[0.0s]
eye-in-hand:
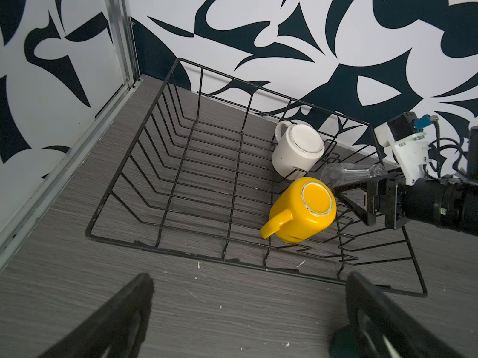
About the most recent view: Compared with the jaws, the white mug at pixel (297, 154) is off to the right.
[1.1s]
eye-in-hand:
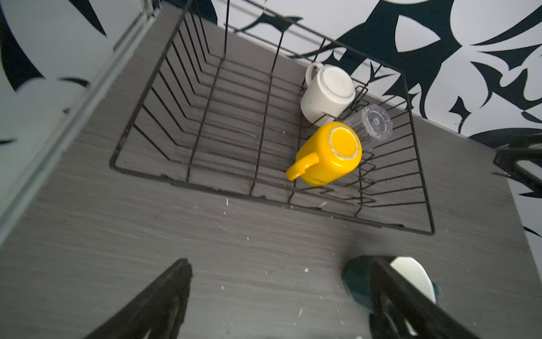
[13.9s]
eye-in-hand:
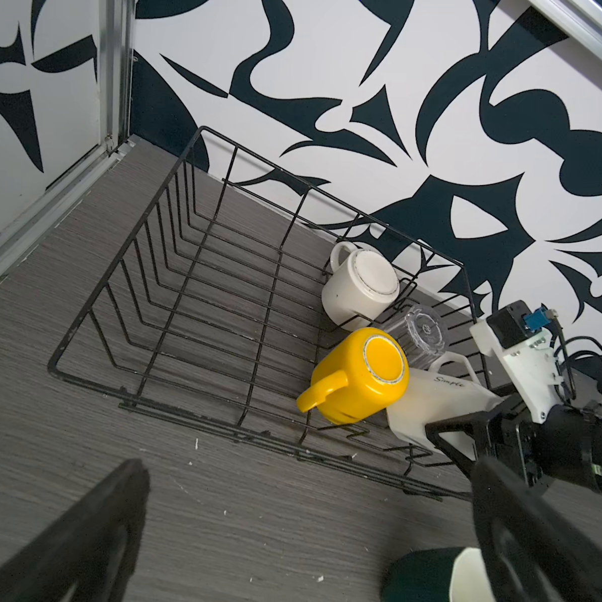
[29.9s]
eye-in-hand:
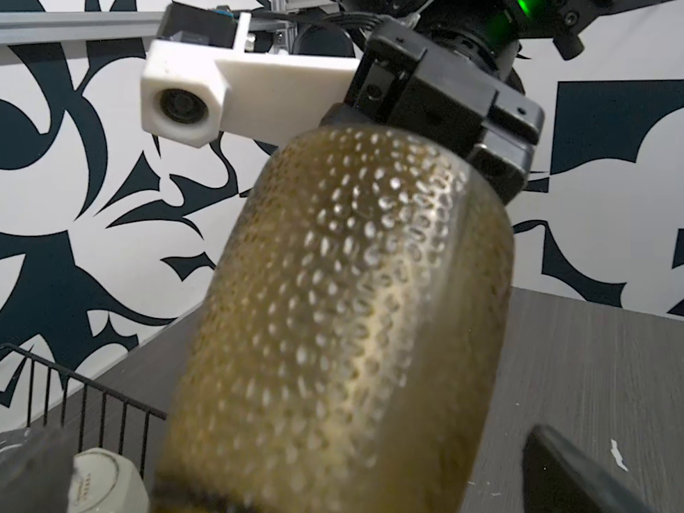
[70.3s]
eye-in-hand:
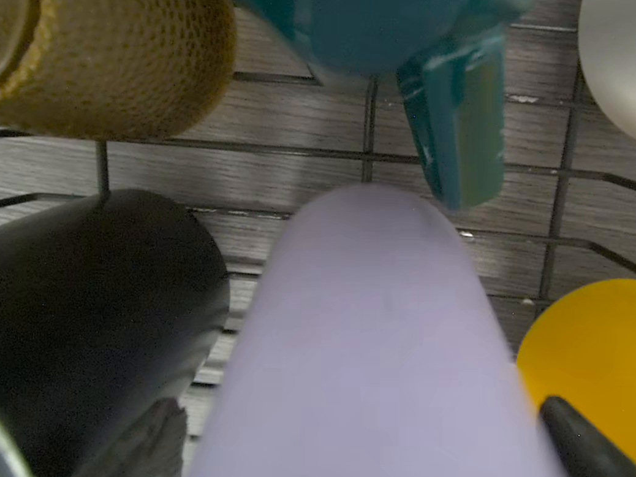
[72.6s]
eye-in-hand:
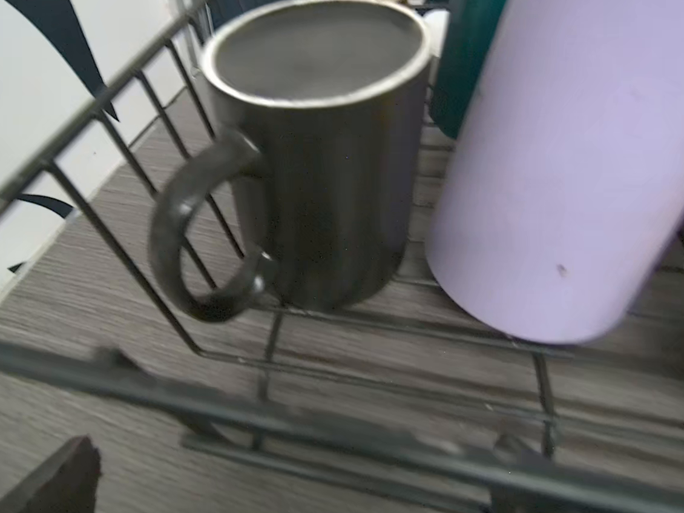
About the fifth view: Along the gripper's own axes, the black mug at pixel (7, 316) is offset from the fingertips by 7.2 cm to the left, 2.8 cm up and 0.3 cm forward.
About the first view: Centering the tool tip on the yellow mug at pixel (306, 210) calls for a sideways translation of 8.7 cm to the right.
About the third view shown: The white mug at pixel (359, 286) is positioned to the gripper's right.
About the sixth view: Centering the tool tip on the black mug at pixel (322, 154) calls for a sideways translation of 1.1 cm to the right.
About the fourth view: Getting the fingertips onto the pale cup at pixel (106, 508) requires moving 10.4 cm to the left, 18.3 cm down and 9.9 cm forward.
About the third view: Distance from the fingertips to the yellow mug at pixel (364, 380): 24.2 cm.
